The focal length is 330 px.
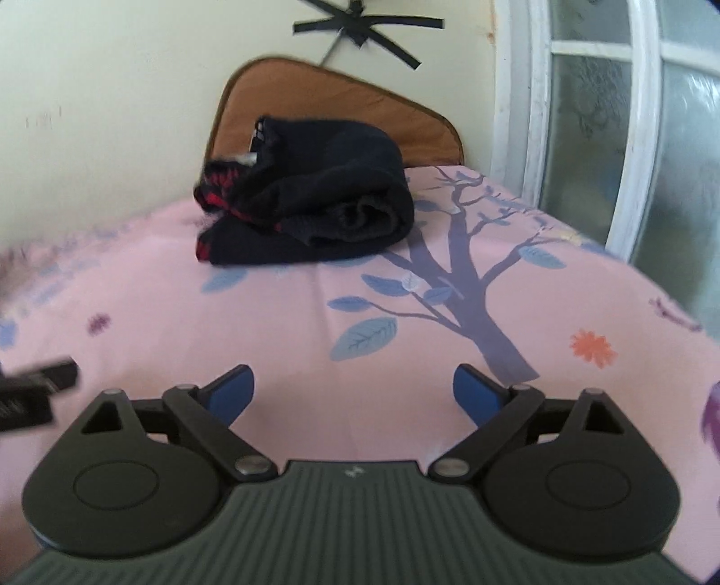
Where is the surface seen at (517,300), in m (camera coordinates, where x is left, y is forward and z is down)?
(-0.106, 0.203, 0.003)

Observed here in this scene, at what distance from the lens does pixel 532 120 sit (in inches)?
18.19

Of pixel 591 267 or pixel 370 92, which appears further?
pixel 370 92

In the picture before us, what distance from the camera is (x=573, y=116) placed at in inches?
15.96

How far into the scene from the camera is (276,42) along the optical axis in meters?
0.329

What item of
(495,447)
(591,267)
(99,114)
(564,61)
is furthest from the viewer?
(564,61)

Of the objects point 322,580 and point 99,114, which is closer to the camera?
point 322,580

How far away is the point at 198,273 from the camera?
0.256 meters

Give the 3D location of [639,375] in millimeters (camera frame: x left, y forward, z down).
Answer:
(-155, 131, 43)

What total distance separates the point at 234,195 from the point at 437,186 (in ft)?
0.828

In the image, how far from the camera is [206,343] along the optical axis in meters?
0.190

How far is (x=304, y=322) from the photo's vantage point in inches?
8.00

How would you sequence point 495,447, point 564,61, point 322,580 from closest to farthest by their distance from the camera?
point 322,580 → point 495,447 → point 564,61

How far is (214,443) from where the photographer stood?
0.204ft

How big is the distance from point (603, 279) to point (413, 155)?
306 millimetres

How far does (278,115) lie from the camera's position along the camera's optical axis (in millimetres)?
362

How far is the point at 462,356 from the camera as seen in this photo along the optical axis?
17.0 cm

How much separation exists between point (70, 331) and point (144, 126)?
280 mm

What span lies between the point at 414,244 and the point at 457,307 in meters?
0.086

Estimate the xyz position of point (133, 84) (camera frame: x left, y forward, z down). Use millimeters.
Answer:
(288, 293, -273)

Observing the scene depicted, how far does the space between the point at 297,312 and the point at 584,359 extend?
0.575 ft

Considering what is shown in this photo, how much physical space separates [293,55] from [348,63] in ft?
0.245

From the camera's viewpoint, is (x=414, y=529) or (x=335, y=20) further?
(x=335, y=20)
